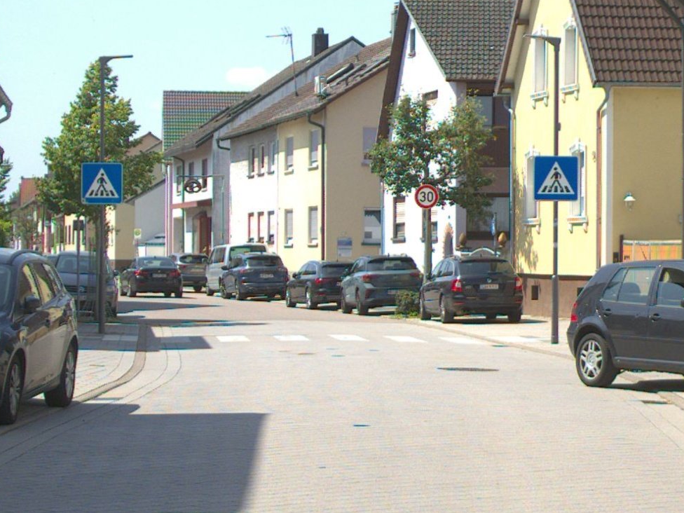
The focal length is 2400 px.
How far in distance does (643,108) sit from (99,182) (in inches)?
540

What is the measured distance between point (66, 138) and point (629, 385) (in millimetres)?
25854

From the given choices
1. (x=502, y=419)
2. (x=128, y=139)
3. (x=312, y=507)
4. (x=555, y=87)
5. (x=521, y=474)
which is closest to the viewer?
(x=312, y=507)

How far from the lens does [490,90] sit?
67.2 m

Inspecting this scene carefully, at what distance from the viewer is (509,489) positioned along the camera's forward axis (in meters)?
15.5

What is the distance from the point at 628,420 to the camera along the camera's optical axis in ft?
71.9

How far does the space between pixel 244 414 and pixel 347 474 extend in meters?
5.88

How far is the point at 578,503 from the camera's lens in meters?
14.9

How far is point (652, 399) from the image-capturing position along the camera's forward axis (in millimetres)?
25664

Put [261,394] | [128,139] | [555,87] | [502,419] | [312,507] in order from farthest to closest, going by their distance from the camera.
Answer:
[555,87] → [128,139] → [261,394] → [502,419] → [312,507]

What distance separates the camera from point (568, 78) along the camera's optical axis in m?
56.3

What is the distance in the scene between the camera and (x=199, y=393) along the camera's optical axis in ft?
83.5

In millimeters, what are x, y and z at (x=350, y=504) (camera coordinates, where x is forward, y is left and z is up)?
(14456, -54, -1483)

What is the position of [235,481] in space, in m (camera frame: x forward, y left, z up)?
(15.83, 0.70, -1.47)

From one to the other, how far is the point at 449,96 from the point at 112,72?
734 inches

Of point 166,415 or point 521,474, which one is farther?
point 166,415

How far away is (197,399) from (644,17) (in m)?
30.5

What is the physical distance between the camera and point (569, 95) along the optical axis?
56270mm

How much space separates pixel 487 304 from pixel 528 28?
60.8ft

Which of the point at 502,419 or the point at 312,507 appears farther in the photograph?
the point at 502,419

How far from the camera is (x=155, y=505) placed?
1441 centimetres

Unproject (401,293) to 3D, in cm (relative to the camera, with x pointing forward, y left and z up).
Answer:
(6187, -152, -94)

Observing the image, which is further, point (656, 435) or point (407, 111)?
point (407, 111)
